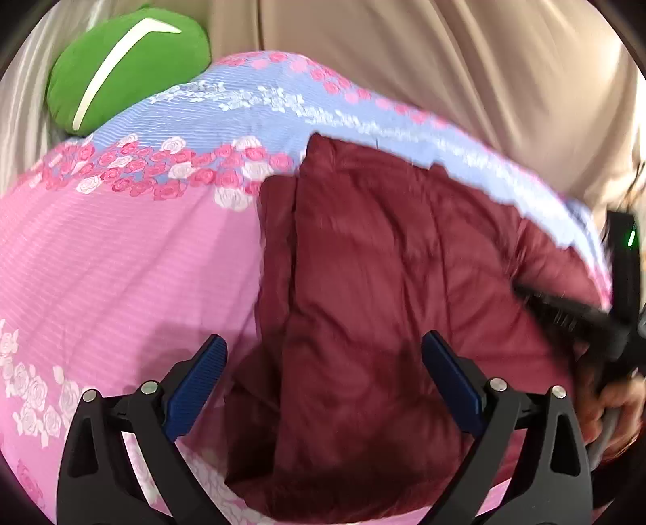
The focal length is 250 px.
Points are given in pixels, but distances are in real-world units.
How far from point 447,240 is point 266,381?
165mm

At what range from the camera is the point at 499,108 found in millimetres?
378

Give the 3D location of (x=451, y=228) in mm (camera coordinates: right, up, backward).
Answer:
(110, 32, -188)

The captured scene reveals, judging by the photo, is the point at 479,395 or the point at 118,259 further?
the point at 118,259

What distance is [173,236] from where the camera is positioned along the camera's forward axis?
0.197m

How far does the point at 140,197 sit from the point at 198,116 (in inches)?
7.46

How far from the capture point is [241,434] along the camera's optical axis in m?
0.117

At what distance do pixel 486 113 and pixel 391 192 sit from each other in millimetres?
490

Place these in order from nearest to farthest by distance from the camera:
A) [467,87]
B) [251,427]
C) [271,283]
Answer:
[251,427] → [271,283] → [467,87]

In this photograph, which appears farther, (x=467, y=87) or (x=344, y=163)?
(x=467, y=87)

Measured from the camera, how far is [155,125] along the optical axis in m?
0.296

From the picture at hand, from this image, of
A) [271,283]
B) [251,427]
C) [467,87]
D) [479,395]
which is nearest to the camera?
[479,395]

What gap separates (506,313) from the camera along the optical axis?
0.155 meters

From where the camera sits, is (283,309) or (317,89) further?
(317,89)

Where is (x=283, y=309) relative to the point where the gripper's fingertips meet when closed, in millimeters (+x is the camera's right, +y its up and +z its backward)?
(-22, 8, -26)

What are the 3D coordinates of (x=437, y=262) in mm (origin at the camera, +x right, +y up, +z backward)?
(84, 4, -166)

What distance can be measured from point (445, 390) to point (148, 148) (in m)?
0.416

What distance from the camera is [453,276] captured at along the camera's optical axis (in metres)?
0.165

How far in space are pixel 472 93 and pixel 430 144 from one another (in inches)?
8.29

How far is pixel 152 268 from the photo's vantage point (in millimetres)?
175

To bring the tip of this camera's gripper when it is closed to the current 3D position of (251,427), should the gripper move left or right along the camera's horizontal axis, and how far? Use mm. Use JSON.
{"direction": "left", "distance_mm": 38}

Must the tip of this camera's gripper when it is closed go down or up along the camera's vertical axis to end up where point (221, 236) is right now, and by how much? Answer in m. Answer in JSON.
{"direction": "up", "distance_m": 0.061}

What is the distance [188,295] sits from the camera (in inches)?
6.55

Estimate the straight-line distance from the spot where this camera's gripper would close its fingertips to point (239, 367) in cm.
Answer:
5.6

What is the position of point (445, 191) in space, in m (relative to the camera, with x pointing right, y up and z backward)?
(0.122, 0.073, -0.213)

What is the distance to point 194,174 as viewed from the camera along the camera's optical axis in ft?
0.823

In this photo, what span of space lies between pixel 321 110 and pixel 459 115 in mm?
337
